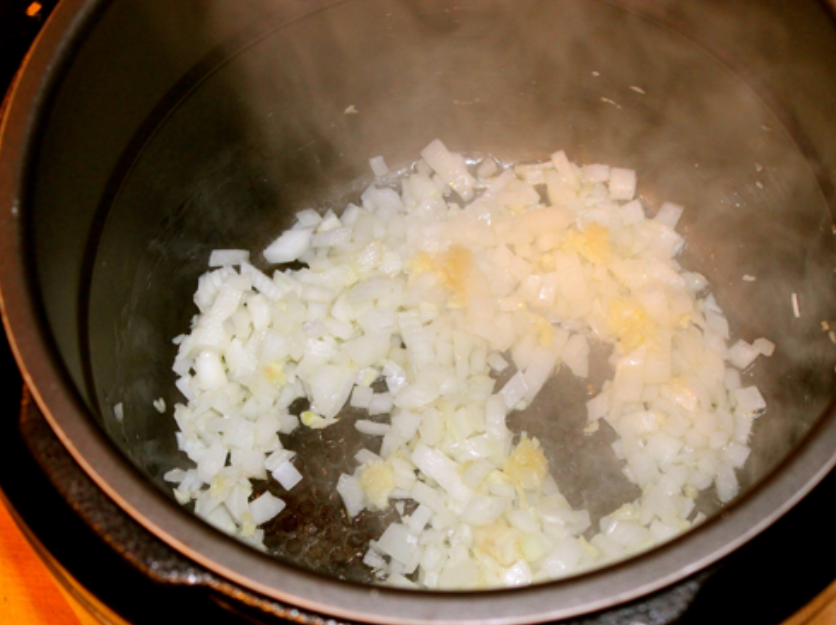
**The diced onion pile at (448, 361): how wide?**
approximately 17.5 cm

**Find the distance between the diced onion pile at (448, 361) and the camera.**
approximately 36.1 cm

